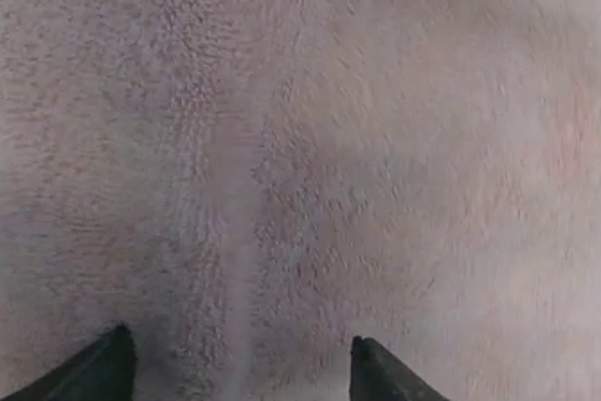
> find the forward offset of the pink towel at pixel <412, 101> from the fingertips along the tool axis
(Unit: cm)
Approx. 3.7cm
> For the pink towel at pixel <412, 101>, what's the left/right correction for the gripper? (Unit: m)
0.036m to the right
